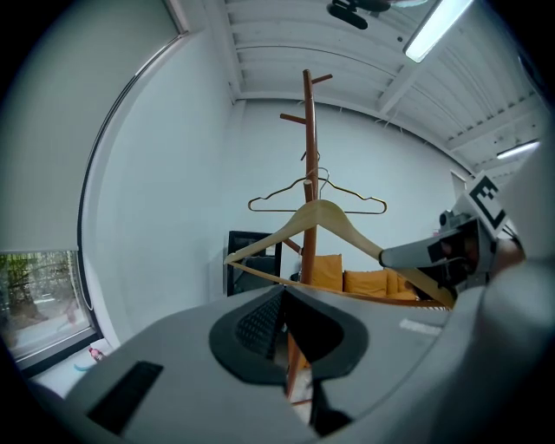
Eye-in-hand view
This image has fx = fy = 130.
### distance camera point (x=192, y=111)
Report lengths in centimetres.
Approx. 68 cm

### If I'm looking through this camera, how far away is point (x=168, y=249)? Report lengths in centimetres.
Approx. 67 cm

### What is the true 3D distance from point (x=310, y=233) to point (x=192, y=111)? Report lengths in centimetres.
Approx. 115 cm

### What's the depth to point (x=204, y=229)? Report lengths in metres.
Approx. 1.10 m

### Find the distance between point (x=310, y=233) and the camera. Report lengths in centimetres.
Approx. 32 cm

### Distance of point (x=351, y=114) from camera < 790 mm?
No

